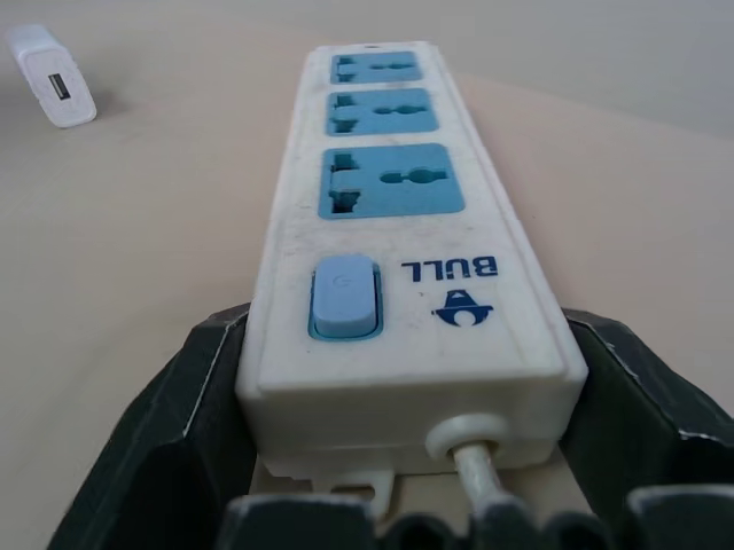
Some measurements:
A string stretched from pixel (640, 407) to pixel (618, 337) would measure 1.3 centimeters.
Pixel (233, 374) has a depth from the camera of 7.1 centimeters.
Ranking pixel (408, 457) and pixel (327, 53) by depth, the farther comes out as pixel (327, 53).
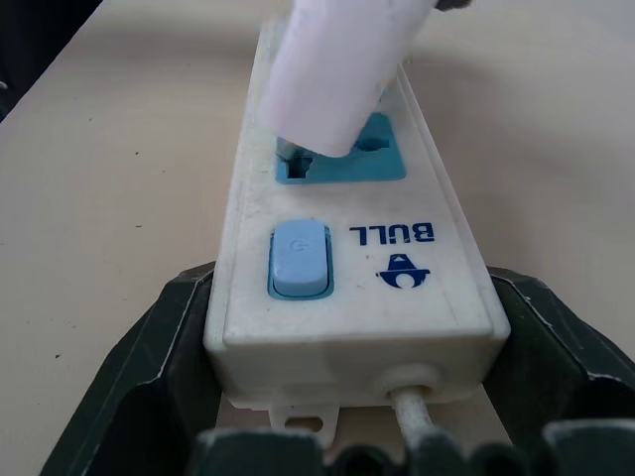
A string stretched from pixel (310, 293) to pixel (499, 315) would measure 3.4 centimeters.
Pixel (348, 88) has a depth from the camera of 7.7 centimeters.
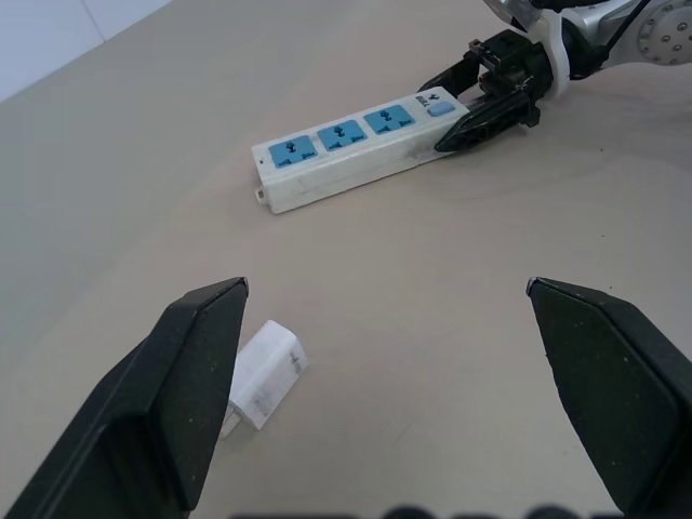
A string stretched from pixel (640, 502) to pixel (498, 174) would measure 29.0 centimeters.
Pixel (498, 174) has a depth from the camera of 32.6 centimeters.
